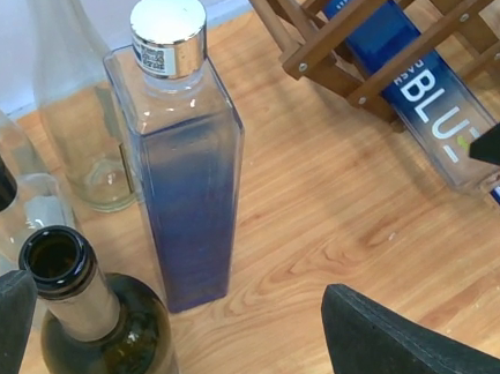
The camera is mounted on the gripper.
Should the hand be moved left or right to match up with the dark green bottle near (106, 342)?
That's left.
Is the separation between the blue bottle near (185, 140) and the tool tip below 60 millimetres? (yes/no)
no
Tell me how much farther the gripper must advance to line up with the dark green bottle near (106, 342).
It's 33 millimetres.
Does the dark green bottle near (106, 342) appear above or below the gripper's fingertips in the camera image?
The dark green bottle near (106, 342) appears below the gripper's fingertips in the camera image.
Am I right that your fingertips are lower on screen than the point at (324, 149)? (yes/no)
Yes.
